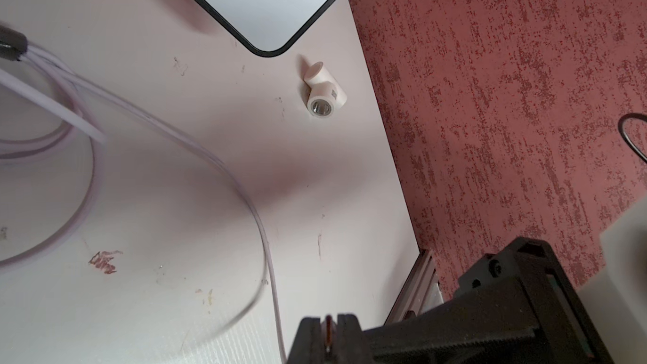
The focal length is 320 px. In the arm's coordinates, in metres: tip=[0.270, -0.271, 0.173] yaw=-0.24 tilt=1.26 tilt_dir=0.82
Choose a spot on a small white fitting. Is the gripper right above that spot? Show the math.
Small white fitting: at (327, 95)
Going straight down, the gripper lands at: (75, 336)
Offset right in the picture ≈ 0.191 m
Offset up in the picture ≈ 0.268 m
Picture right, in the arm's axes = (cos(yaw), sin(yaw)) = (cos(-0.24), sin(-0.24)) = (0.971, -0.238)
Picture up, in the arm's axes = (-sin(yaw), cos(yaw)) = (0.238, 0.971)
Move = offset right × picture right + offset up × picture up = 0.191 × (0.971, -0.238) + 0.268 × (0.238, 0.971) = (0.249, 0.215) m
Target = tip + move = (0.270, -0.271) + (0.249, 0.215) = (0.519, -0.056) m
Length of the move = √(0.249² + 0.215²) = 0.329 m
Lined up (within 0.02 m)? 0.329 ≥ 0.02, so no
